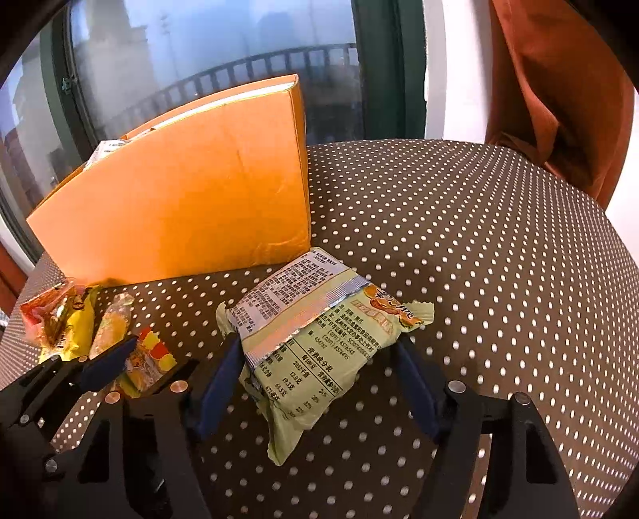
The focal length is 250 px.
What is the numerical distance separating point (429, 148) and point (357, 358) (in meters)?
0.346

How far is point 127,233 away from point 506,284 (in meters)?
0.293

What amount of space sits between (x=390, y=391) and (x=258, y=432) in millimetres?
73

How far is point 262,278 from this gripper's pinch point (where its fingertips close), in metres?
0.075

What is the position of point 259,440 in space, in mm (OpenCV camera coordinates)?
(-30, 87, 105)

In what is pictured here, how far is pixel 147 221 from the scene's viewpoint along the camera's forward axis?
0.463 feet

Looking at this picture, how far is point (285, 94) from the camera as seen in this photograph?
96 millimetres

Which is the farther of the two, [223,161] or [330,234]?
[330,234]

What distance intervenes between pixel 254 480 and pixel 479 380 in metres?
0.134

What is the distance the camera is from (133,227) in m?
0.143

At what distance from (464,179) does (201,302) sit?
1.016ft

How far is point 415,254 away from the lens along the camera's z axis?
6.99 inches

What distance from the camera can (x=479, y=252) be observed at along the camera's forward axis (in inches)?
6.72

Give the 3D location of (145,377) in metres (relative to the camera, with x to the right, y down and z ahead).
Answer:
(-0.103, 0.062, 0.111)

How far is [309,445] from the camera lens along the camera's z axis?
102 mm

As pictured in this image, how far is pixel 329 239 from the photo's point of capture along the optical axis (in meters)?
0.199

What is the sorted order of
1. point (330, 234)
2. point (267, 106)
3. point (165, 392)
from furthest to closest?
point (330, 234)
point (267, 106)
point (165, 392)

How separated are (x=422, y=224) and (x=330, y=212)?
0.084 metres

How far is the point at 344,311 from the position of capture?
112 mm

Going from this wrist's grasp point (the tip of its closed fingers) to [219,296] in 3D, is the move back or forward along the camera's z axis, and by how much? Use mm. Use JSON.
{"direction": "forward", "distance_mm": 44}

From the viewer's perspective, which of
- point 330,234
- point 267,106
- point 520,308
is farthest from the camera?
point 330,234

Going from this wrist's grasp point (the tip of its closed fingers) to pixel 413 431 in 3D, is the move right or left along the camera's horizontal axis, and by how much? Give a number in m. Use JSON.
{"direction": "right", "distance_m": 0.048}

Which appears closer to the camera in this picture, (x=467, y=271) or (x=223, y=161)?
(x=223, y=161)

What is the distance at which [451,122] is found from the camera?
351mm

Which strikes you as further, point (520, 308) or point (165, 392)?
point (520, 308)

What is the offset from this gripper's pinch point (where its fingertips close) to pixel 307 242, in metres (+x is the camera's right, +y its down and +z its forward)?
(-0.008, -0.058, 0.044)

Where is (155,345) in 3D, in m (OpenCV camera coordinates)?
(-0.103, 0.046, 0.126)
